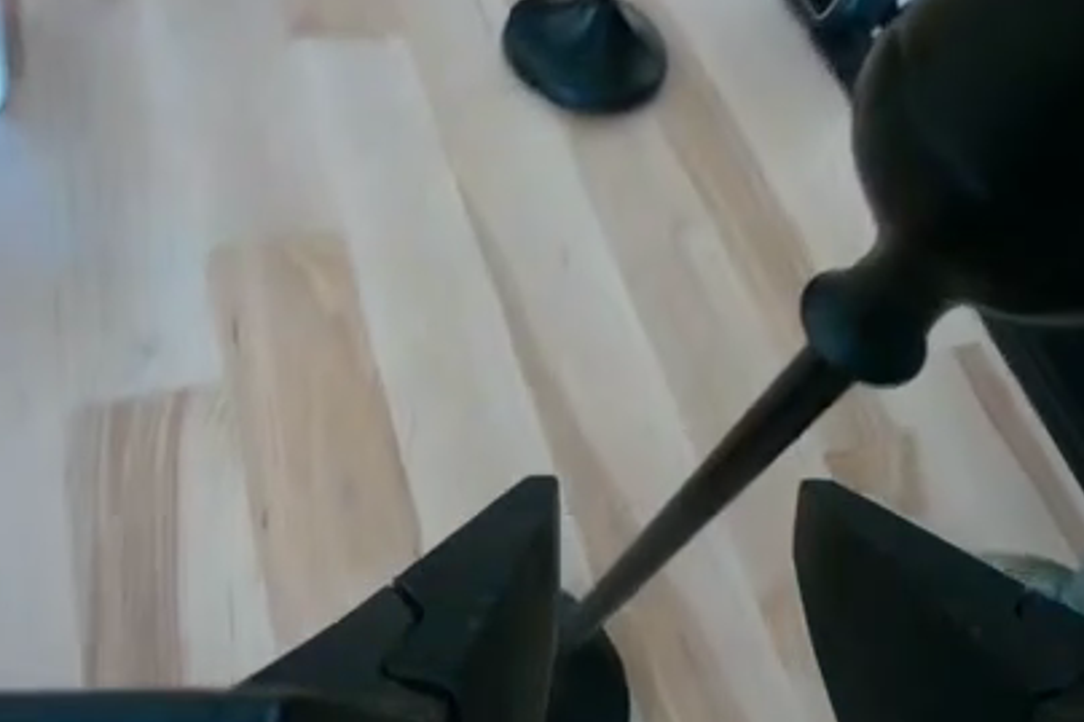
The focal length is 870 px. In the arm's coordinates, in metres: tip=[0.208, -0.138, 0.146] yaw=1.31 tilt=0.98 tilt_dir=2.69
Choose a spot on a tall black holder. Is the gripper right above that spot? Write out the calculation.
Tall black holder: pixel (586, 55)
Spot straight below the gripper: (683, 513)
Gap right in the image ≈ 0.013 m (as if seen from straight overhead; perspective puts the point's pixel left of the landing spot)
Gap up in the image ≈ 0.251 m
Image right, in the arm's axes = (cos(yaw), sin(yaw)) = (cos(1.31), sin(1.31)) = (0.258, 0.966)
Image up, in the arm's axes = (-sin(yaw), cos(yaw)) = (-0.966, 0.258)
Move = gap right · image right + gap up · image up = 0.013 · (0.258, 0.966) + 0.251 · (-0.966, 0.258) = (-0.239, 0.077) m
Target = tip + move = (0.208, -0.138) + (-0.239, 0.077) = (-0.031, -0.061) m
Length of the move = √((-0.239)² + 0.077²) = 0.251 m
Lined up (within 0.02 m)? 0.251 ≥ 0.02, so no
